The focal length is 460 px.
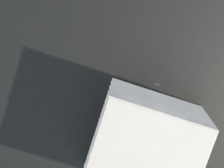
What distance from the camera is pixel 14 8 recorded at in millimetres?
211

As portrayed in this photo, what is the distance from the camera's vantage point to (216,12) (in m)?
0.208

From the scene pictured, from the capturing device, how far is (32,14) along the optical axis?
21.2 centimetres

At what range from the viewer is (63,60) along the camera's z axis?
0.214 metres

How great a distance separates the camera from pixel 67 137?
22.1cm

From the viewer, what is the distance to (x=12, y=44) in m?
0.214

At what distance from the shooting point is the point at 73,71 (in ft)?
0.706
